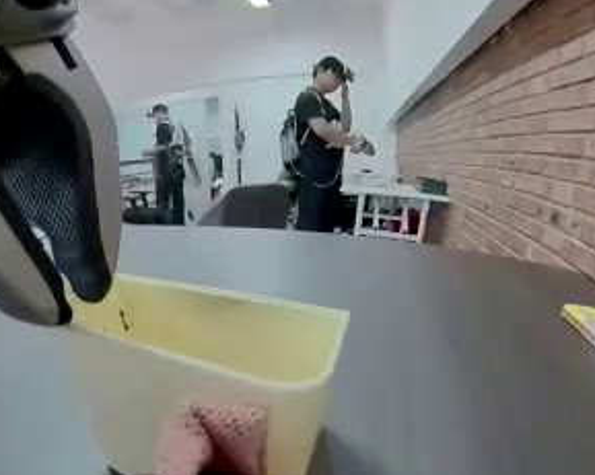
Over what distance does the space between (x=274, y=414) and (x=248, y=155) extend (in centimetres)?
532.7

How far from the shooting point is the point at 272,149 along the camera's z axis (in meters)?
5.110

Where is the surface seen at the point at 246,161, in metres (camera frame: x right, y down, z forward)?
(-0.801, -1.269, 5.186)

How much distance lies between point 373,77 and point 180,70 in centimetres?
299.4

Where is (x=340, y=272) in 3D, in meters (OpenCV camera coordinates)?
(0.066, 0.052, 0.488)

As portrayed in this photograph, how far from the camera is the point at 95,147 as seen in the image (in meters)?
0.110

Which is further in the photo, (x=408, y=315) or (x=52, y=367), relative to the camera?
(x=408, y=315)

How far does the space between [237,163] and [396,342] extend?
5178 mm

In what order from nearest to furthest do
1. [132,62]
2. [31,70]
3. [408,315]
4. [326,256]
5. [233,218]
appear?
1. [31,70]
2. [408,315]
3. [326,256]
4. [233,218]
5. [132,62]

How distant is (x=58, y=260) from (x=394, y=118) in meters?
4.472

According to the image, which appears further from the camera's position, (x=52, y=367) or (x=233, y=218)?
(x=233, y=218)

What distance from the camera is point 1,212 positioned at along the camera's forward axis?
0.066 m

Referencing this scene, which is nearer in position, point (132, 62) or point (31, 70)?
point (31, 70)

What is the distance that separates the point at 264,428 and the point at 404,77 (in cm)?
335.3

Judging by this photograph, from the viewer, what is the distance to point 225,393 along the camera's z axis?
0.299 feet

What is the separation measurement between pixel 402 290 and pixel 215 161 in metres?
5.188

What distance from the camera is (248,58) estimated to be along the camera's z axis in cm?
483.7

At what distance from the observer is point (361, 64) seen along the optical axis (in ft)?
15.363

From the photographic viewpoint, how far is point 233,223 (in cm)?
131.3

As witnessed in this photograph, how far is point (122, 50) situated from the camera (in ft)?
15.034

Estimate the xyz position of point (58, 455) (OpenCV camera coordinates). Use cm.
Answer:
(-14.1, 13.2, 11.9)

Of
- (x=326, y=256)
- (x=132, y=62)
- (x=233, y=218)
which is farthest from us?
(x=132, y=62)

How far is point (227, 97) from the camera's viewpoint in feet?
16.452
